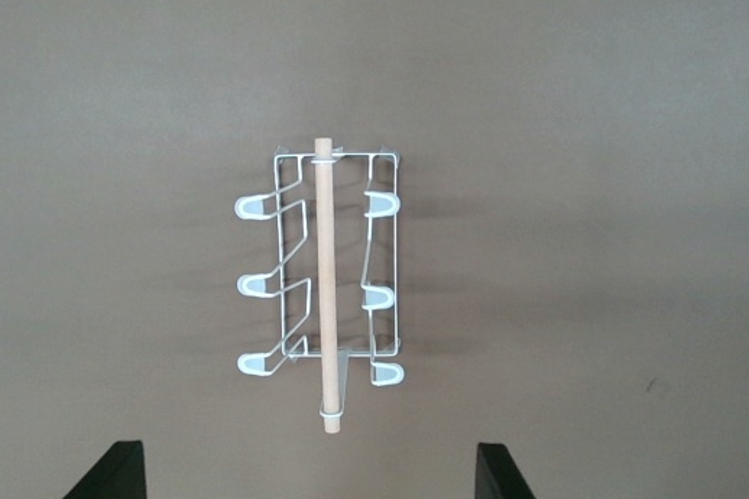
[INFO] the wooden dowel depth estimate: 0.435 m
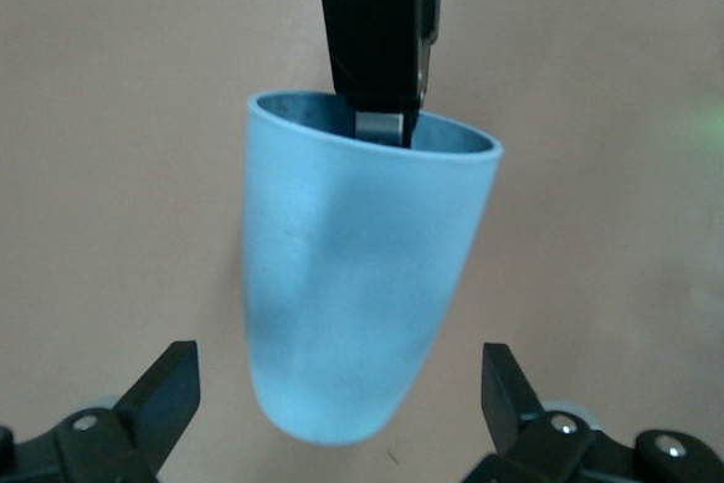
[INFO] the light-blue cup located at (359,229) depth estimate: 0.202 m
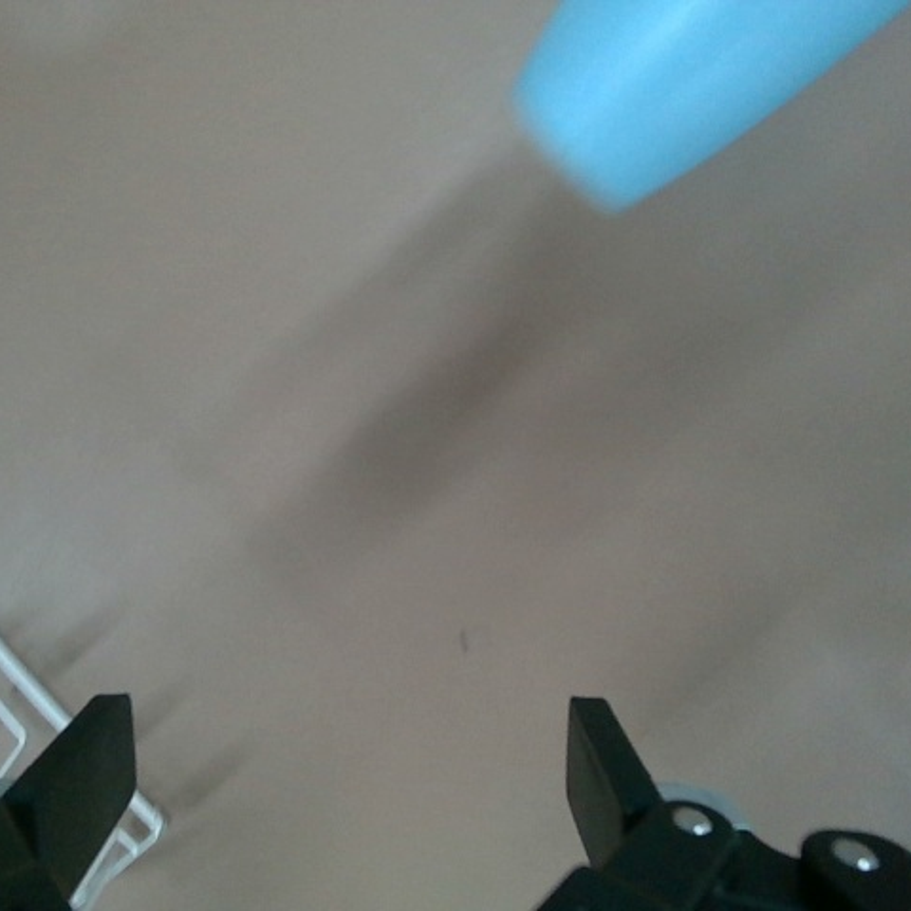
[INFO] the light-blue cup depth estimate: 0.296 m
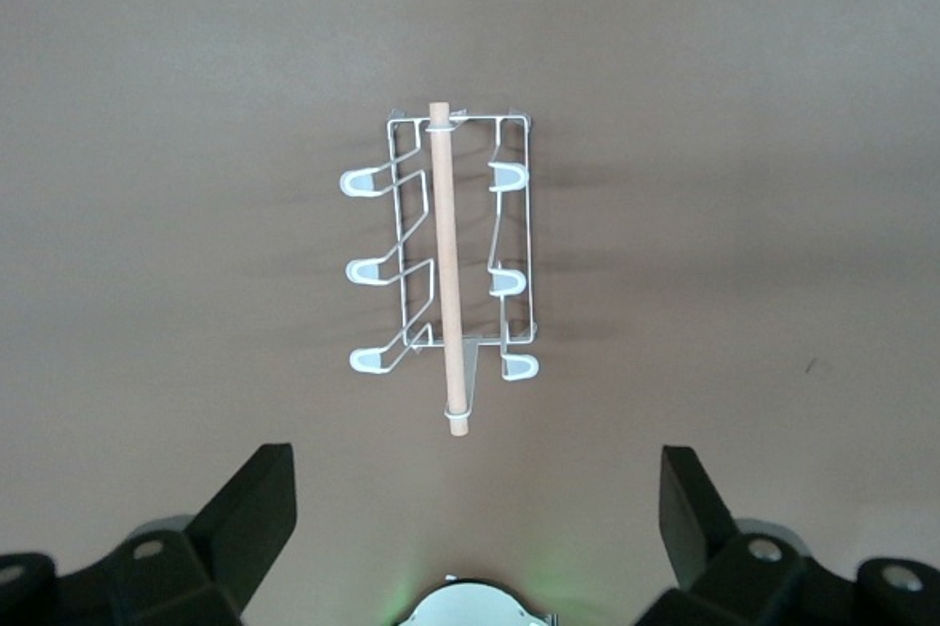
[INFO] the wooden dowel depth estimate: 0.417 m
